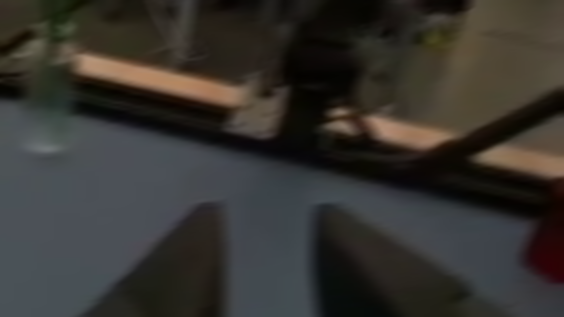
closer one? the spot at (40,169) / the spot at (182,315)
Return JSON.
{"value": "spot at (182,315)"}
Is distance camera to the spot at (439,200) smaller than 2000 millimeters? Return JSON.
{"value": true}
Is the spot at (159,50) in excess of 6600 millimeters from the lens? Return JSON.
{"value": false}
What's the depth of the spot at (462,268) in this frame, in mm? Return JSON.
{"value_mm": 647}
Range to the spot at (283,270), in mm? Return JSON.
{"value_mm": 585}
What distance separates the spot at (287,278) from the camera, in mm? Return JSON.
{"value_mm": 574}
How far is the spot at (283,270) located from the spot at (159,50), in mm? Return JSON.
{"value_mm": 2873}
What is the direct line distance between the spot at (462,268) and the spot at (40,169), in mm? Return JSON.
{"value_mm": 416}
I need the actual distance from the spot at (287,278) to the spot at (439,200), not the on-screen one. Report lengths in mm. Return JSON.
{"value_mm": 251}
